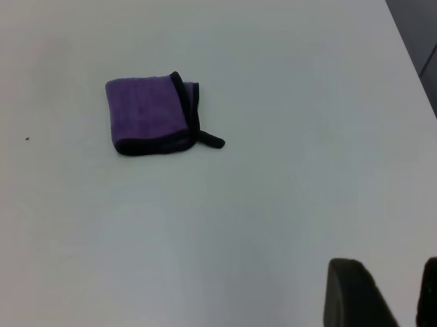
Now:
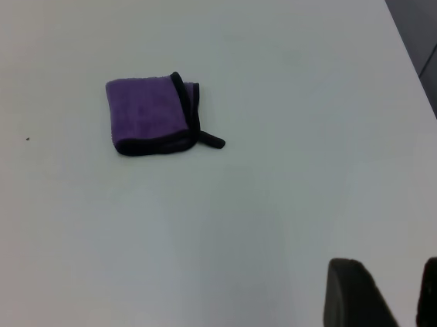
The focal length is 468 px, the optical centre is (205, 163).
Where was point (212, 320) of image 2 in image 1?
[212, 320]
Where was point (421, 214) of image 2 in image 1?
[422, 214]
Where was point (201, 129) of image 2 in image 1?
[201, 128]
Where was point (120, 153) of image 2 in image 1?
[119, 153]
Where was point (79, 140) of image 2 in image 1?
[79, 140]
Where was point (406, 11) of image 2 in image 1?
[406, 11]
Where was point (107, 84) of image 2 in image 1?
[107, 84]
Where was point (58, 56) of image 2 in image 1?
[57, 56]
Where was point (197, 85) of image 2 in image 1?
[196, 84]
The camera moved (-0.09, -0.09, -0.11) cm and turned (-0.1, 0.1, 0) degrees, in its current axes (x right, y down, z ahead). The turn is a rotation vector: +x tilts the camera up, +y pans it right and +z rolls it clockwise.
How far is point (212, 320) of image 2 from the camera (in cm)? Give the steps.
In image 1: (212, 320)
Lens distortion: small
With the camera's turn undone = (212, 320) rotated by (0.1, -0.1, 0) degrees = (211, 319)
Parallax in x = 211 − 212 = -1 px, too small to triangulate
Depth by eye ≈ 46.7 cm
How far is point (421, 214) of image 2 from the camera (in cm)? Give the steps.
In image 1: (422, 214)
Lens distortion: small
With the camera's turn undone = (422, 214) rotated by (0.1, -0.1, 0) degrees = (421, 213)
Parallax in y = 213 − 214 = -1 px, too small to triangulate
Depth by eye ≈ 54.0 cm
